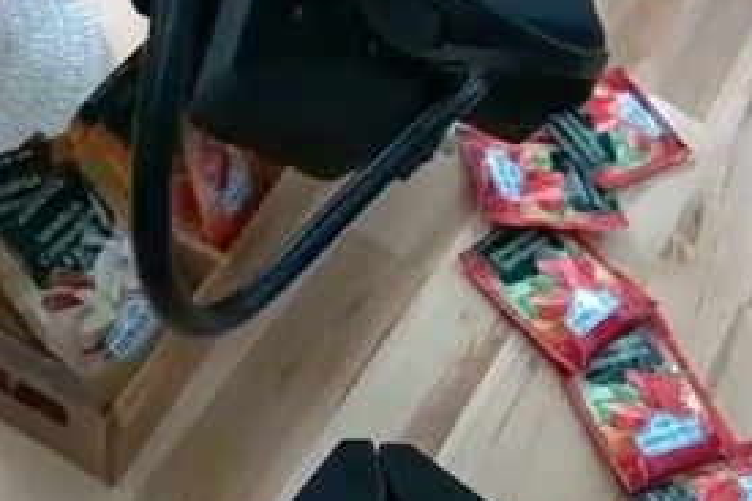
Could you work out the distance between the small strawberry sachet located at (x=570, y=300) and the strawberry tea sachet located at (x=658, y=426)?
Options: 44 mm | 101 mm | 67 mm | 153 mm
67 mm
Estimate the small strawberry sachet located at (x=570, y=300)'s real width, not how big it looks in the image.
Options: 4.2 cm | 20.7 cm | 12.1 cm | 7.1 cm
7.1 cm
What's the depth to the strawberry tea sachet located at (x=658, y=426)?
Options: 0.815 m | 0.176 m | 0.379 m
0.379 m
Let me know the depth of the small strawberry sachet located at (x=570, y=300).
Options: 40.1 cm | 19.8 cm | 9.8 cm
40.1 cm
